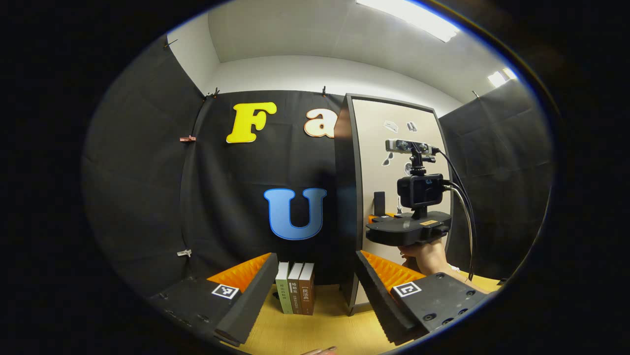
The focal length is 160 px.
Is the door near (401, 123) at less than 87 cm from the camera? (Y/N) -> Y
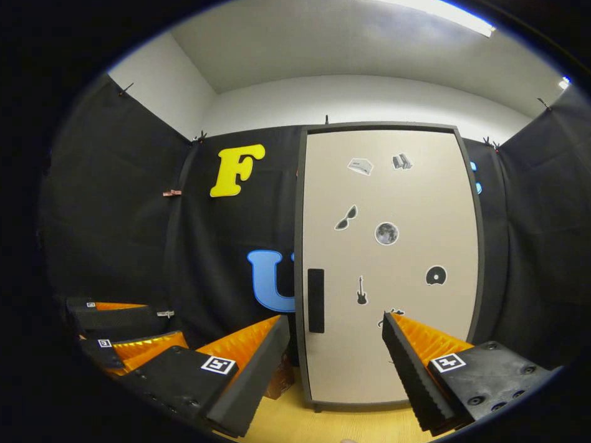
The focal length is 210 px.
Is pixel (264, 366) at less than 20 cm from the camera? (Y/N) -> Y
